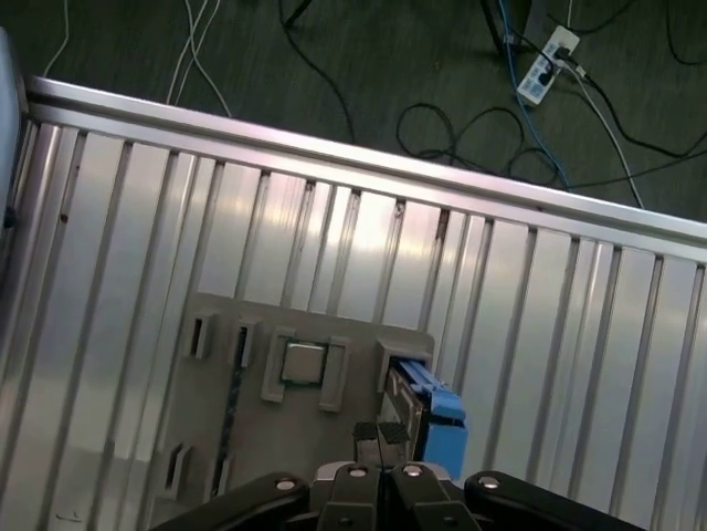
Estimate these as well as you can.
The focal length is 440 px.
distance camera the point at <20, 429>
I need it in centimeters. 36 centimetres
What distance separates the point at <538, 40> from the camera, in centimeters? 123 centimetres
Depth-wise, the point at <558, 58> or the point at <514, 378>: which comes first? the point at <514, 378>
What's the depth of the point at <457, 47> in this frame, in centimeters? 124 centimetres
